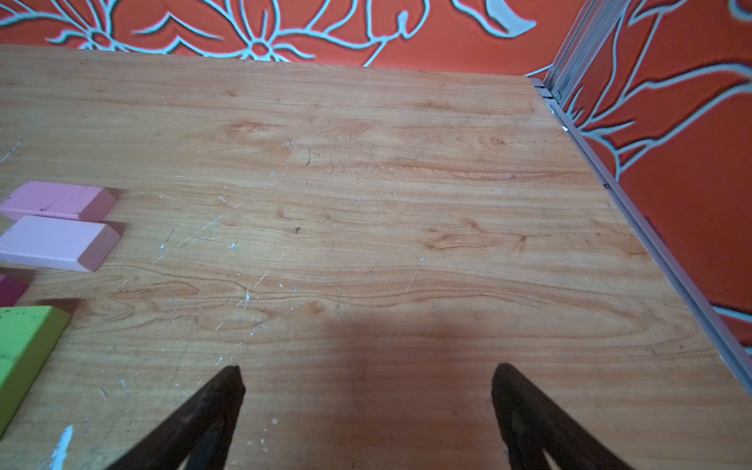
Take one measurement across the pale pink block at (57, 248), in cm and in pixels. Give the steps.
True size: about 3.3 cm
Edge pixels: (56, 268), (61, 219)
Apparent size = sqrt((61 - 56)^2 + (268 - 219)^2) = 49 px
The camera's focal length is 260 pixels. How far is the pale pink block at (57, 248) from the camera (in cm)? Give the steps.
Depth = focal length * true size / apparent size = 260 * 3.3 / 49 = 17.5 cm
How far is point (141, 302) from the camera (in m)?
0.172
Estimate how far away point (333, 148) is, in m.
0.273
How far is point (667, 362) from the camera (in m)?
0.165
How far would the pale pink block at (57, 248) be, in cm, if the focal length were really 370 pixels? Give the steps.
Depth = focal length * true size / apparent size = 370 * 3.3 / 49 = 24.9 cm
